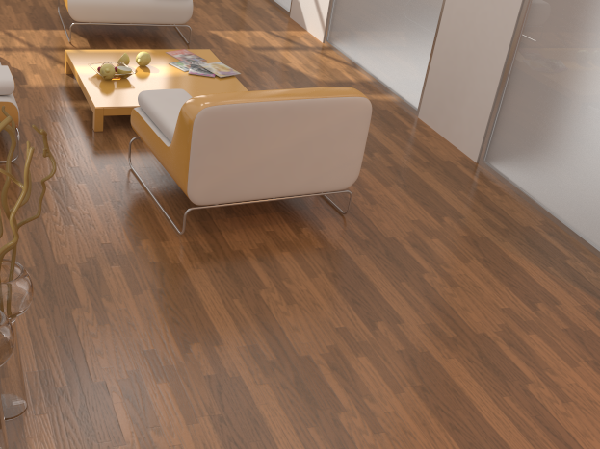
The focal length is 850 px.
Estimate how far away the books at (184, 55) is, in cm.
573.4
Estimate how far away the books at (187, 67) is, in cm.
559.4
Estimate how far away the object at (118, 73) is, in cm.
526.1
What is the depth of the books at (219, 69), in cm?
555.0
